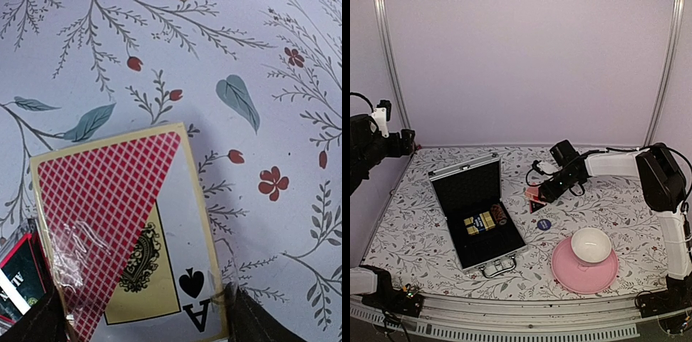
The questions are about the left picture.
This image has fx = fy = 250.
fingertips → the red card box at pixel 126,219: 0.037 meters.
